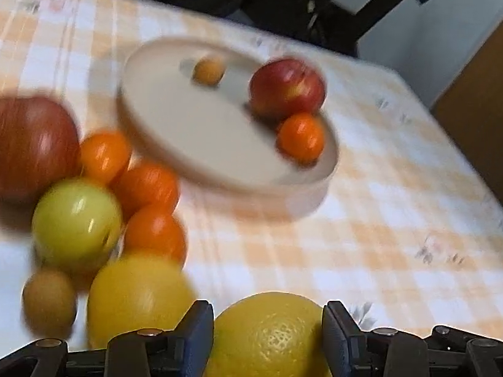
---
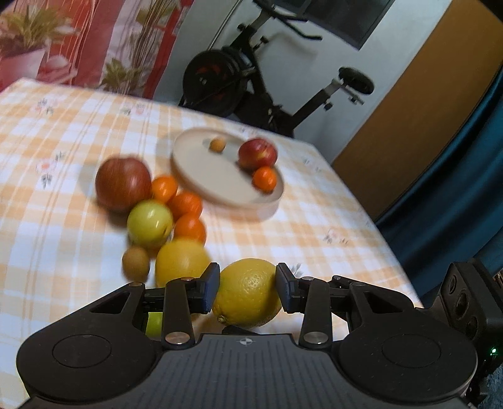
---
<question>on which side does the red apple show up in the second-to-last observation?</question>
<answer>Left</answer>
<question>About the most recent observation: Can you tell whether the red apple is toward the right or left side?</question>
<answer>Left</answer>
